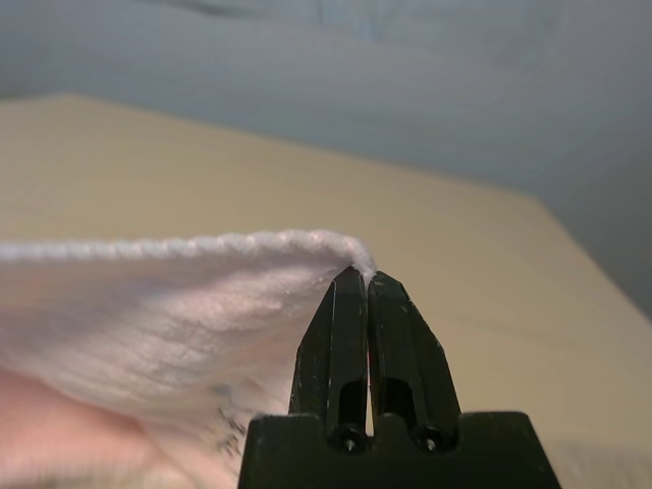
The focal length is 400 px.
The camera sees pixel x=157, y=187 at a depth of 0.588 meters.
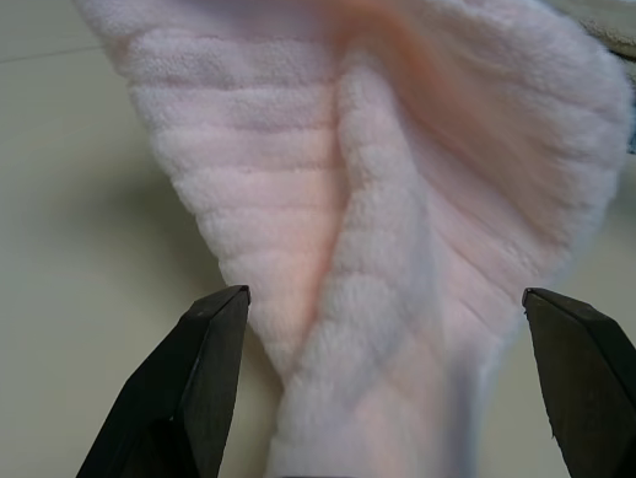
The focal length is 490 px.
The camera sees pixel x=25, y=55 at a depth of 0.357 meters.
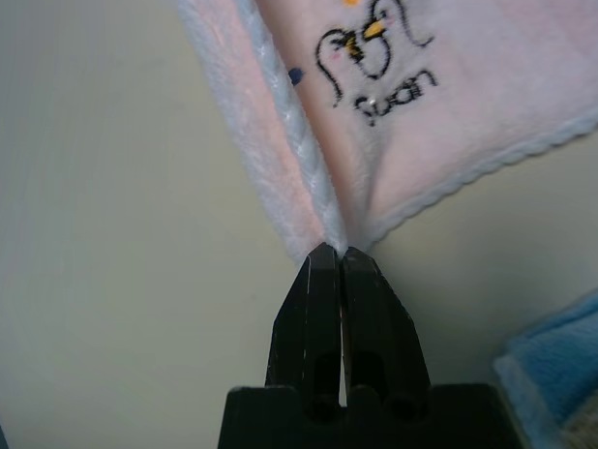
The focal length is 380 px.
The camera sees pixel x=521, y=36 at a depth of 0.154 meters.
